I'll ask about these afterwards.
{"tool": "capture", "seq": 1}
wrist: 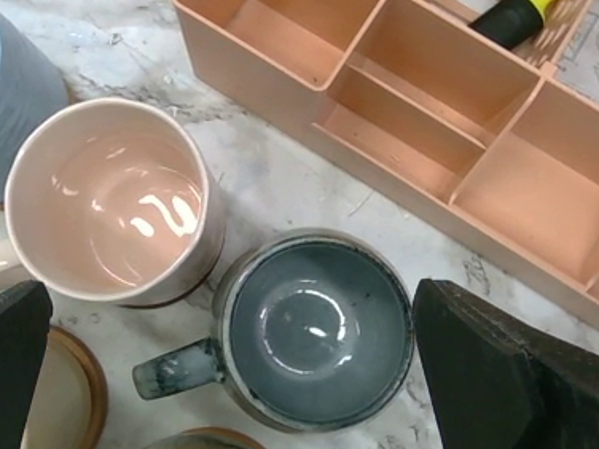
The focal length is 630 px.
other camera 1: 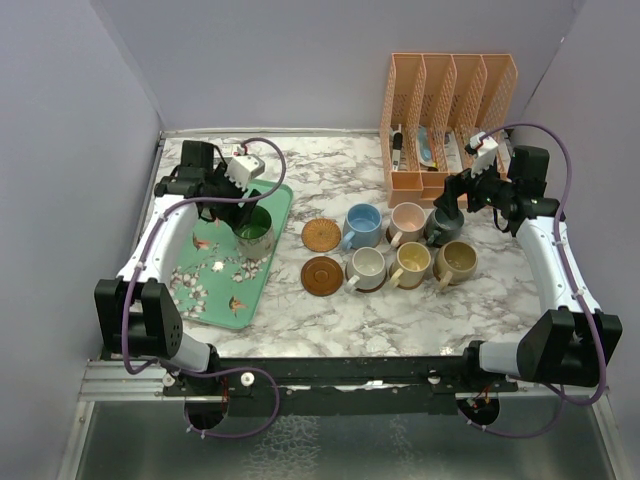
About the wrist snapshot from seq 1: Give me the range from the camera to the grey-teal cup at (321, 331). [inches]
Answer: 13.3 inches or so.
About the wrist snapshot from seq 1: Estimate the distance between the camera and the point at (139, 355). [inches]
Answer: Roughly 13.5 inches from the viewpoint.
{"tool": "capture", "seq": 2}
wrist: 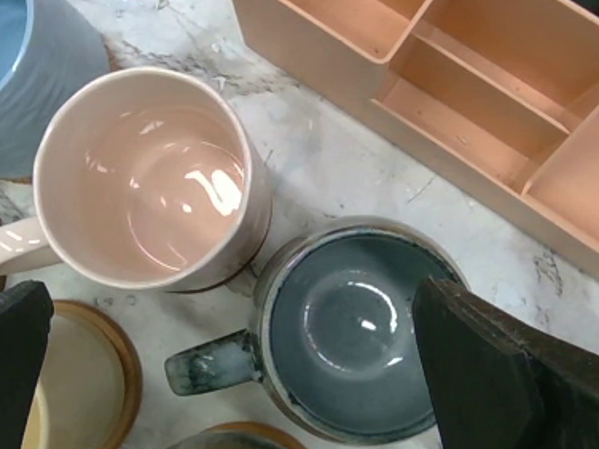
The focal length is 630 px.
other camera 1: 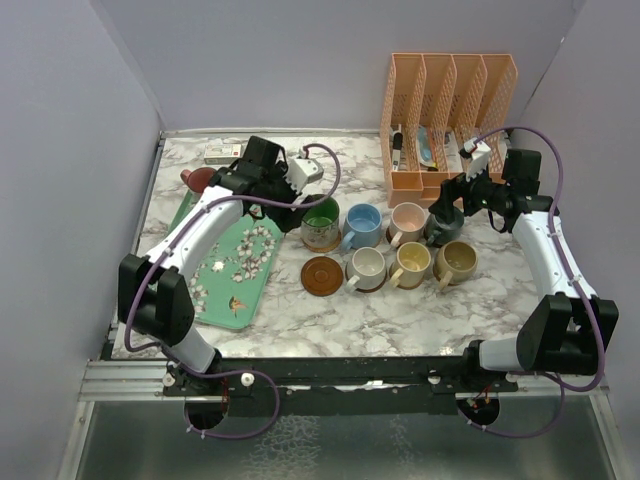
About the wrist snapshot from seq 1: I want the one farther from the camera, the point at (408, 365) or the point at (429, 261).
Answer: The farther one is the point at (429, 261).
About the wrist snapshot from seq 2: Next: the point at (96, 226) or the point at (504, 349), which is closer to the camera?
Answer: The point at (504, 349) is nearer.
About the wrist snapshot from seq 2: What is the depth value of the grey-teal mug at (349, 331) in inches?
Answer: 10.2 inches, roughly.
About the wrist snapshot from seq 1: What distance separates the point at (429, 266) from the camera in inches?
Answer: That's 14.1 inches.
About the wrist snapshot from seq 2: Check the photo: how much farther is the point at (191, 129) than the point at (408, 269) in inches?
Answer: The point at (191, 129) is farther by 2.2 inches.
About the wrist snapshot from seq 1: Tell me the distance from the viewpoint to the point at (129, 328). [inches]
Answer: It's about 13.5 inches away.
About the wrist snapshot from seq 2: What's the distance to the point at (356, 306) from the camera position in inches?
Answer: The camera is 10.2 inches from the point at (356, 306).
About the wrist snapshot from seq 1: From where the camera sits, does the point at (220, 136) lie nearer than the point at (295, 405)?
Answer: No
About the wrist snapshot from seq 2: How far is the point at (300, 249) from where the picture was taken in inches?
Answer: It's about 9.3 inches away.
